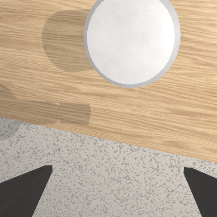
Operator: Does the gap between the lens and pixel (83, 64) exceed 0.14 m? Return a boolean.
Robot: true
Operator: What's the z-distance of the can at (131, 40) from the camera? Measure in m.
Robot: 0.116
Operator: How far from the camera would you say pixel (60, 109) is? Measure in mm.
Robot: 302
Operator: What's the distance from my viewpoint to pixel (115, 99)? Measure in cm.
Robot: 26.9
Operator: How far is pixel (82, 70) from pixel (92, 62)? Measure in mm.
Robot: 139
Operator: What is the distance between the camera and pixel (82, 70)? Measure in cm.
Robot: 26.4
